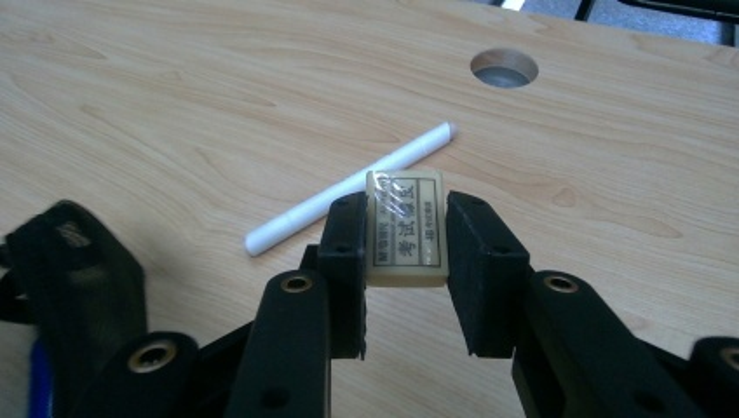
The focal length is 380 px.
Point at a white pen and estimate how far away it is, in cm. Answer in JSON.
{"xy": [262, 239], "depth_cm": 19.9}
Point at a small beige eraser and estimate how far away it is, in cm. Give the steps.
Pixel: (406, 262)
Edges: (406, 171), (406, 286)
Size in the image = 286 - 171 = 115 px
Real size ≈ 2.9 cm
Depth = focal length · real size / size in the image = 380 · 2.9 / 115 = 9.6 cm
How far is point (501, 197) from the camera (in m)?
0.22
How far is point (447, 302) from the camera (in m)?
0.18
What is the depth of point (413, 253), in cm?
8.9
